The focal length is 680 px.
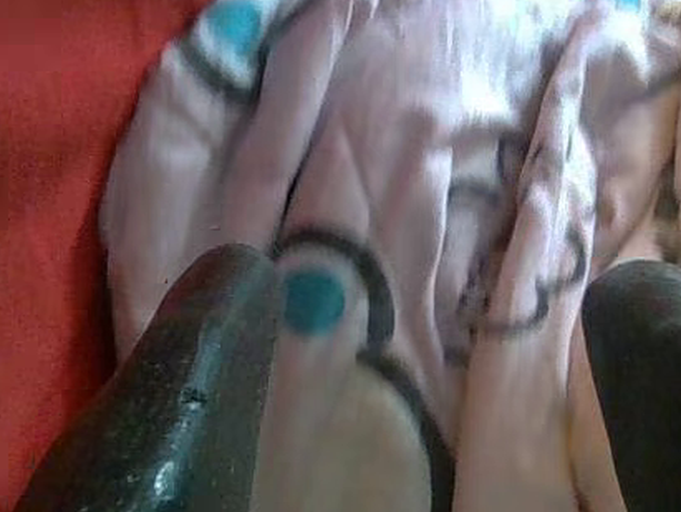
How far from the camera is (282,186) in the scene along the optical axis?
0.793 ft

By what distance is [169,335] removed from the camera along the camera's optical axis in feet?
0.245

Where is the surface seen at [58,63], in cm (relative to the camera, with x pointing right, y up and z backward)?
(-7.0, 4.8, -17.0)

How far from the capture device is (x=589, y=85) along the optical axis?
281 mm

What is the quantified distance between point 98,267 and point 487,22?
18.1 cm

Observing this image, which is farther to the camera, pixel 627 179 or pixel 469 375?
pixel 627 179

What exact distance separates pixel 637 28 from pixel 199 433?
1.003 feet

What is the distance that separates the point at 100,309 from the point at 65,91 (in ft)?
0.308

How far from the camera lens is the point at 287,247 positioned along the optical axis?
24.1 cm

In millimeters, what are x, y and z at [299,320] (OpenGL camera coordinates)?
(-15, -23, -240)

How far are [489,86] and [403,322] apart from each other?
100 mm

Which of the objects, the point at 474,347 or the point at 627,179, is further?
the point at 627,179

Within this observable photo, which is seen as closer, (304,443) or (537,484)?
(537,484)

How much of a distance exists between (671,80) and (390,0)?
135 mm

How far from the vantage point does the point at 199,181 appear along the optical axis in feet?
0.784

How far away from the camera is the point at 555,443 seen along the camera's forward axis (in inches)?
8.43

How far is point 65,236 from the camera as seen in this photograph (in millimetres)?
214

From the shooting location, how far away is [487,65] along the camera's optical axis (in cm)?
26.3

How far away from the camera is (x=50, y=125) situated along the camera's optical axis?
18.0 cm

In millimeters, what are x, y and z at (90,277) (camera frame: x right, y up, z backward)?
(-87, -8, -237)

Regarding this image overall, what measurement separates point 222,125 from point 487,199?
0.102 m
